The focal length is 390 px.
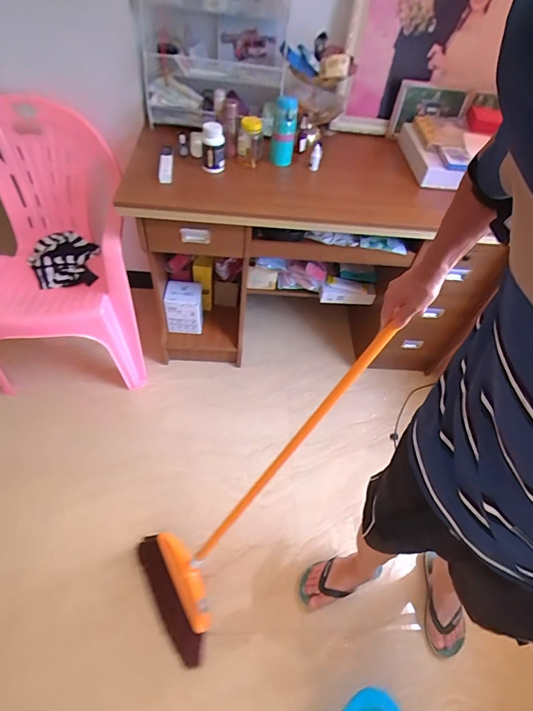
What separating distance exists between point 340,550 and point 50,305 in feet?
3.855

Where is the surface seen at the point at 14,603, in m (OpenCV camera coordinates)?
(-0.683, 0.671, 1.046)

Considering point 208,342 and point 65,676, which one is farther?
point 208,342

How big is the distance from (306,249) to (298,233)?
0.056 m

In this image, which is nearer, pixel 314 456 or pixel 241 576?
pixel 241 576

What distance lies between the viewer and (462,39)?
3.709 feet

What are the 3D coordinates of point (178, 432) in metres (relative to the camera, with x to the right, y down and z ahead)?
(-0.323, 0.282, 1.424)

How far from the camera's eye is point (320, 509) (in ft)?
4.137

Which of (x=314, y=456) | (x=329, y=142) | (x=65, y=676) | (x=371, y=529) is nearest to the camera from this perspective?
(x=371, y=529)

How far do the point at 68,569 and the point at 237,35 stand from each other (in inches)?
64.22

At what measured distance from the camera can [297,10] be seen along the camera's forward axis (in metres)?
0.990

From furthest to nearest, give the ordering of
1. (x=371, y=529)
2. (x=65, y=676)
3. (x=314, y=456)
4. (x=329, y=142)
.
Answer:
(x=314, y=456) → (x=329, y=142) → (x=65, y=676) → (x=371, y=529)

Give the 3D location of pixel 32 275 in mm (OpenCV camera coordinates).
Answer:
(-800, -274, 1321)

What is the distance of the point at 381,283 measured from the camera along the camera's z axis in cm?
144.6

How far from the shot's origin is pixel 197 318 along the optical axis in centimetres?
144.0

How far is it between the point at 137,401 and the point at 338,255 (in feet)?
2.945

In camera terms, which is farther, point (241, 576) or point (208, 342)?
point (208, 342)

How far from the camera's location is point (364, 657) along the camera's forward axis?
42.45 inches

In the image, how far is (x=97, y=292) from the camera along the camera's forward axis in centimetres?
125.2

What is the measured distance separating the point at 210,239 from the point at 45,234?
70.1 cm

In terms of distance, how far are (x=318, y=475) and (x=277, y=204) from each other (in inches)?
35.20

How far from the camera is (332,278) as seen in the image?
55.85 inches

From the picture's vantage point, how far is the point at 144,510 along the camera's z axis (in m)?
1.238
